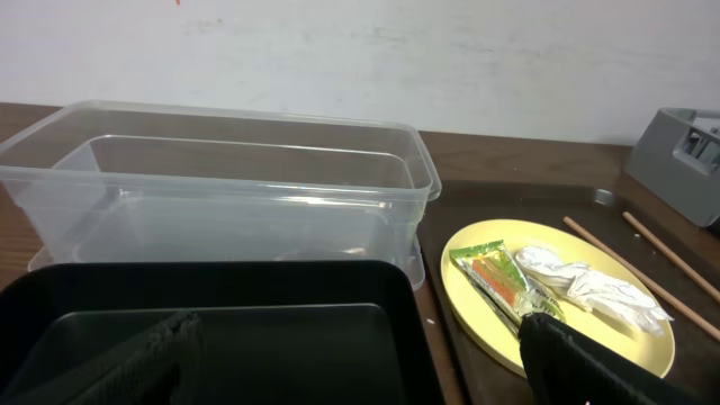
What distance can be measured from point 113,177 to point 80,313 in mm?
107

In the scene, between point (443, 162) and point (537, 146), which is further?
point (537, 146)

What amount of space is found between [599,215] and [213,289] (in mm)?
443

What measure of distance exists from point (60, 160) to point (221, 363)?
0.705ft

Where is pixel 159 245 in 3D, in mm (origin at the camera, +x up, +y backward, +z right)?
(-33, -282, -158)

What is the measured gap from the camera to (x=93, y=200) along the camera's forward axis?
0.829 feet

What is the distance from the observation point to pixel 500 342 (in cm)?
27.8

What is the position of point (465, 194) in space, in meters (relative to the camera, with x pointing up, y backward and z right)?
(0.012, -0.455, 0.126)

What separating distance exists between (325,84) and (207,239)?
1.176 feet

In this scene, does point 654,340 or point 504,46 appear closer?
point 654,340

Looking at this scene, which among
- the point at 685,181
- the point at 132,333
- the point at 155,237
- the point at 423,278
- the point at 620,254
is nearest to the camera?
the point at 132,333

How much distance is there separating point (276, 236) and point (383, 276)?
0.288 feet

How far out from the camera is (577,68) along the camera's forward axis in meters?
0.577

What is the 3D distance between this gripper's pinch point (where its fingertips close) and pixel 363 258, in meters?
0.208

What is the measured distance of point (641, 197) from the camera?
0.505 meters

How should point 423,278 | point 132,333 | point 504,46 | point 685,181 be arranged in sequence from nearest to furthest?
point 132,333, point 423,278, point 685,181, point 504,46

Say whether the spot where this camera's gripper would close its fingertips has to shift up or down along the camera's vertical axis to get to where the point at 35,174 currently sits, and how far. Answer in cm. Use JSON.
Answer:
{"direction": "up", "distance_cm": 5.2}

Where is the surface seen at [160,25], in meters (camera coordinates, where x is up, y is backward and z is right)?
(0.246, -0.499, -0.280)

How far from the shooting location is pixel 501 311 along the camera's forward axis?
0.301 m

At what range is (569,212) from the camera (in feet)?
1.474

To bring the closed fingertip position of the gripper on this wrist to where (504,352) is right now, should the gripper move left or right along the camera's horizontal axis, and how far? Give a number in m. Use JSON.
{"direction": "right", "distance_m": 0.106}

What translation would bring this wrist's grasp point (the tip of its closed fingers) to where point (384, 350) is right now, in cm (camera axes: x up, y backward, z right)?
(-7.3, -16.9, 1.6)

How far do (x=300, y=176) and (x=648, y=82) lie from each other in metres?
0.604

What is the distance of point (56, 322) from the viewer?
253 millimetres

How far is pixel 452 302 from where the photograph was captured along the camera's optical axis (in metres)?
0.296

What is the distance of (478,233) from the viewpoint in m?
0.371
